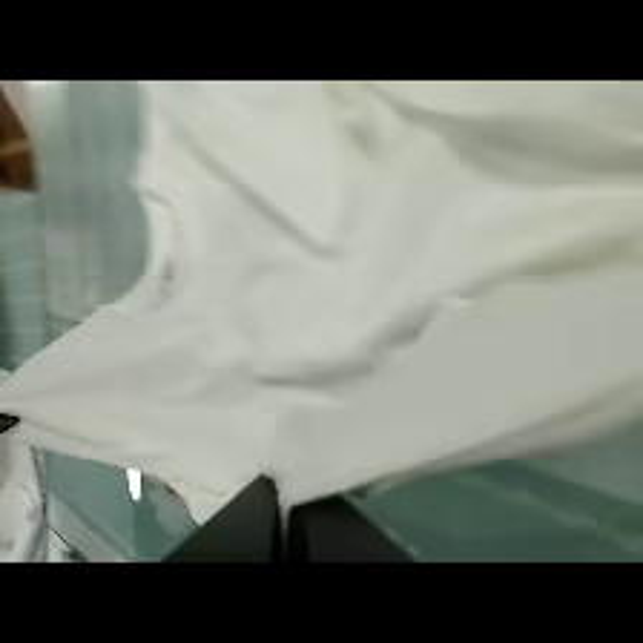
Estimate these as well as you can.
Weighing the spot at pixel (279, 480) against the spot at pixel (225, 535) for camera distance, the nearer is the spot at pixel (225, 535).
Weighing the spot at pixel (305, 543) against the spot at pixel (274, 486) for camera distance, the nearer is the spot at pixel (305, 543).
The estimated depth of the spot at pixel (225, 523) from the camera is fifteen centimetres.
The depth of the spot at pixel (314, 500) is seventeen centimetres.
